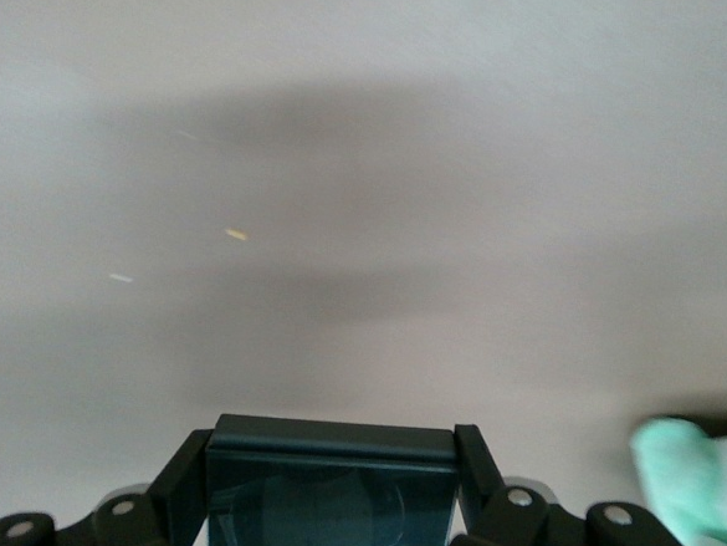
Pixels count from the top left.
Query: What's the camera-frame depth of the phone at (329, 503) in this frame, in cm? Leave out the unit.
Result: 13.1
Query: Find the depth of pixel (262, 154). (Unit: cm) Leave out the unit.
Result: 26.7
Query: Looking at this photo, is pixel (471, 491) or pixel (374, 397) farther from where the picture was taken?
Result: pixel (374, 397)
